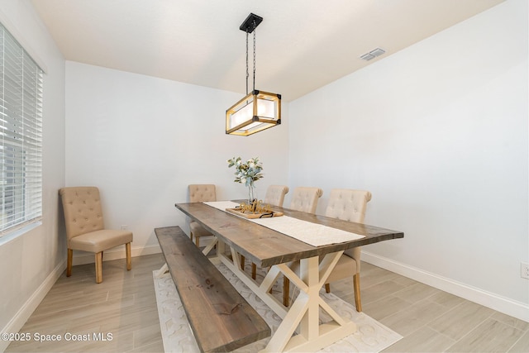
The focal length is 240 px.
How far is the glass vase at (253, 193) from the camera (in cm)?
248.8
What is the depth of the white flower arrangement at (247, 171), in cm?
229.3
